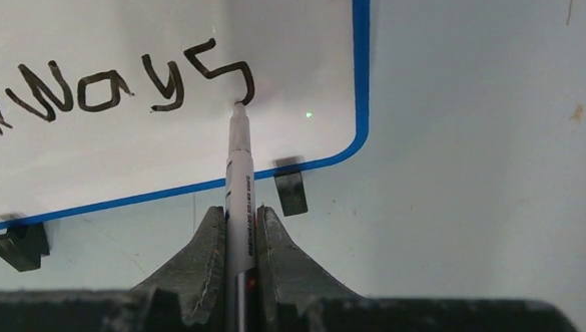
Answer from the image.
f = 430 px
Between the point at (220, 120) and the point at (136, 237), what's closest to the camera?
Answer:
The point at (220, 120)
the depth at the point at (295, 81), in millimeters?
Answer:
170 mm
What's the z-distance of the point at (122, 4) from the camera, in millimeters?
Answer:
133 mm
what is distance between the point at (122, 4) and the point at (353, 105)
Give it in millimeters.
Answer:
99 mm
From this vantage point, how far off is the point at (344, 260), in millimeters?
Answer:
244 mm
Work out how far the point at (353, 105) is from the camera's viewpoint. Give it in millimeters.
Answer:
185 mm
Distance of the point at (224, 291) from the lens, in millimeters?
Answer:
104 mm
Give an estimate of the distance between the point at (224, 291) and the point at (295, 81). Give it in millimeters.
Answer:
93 mm
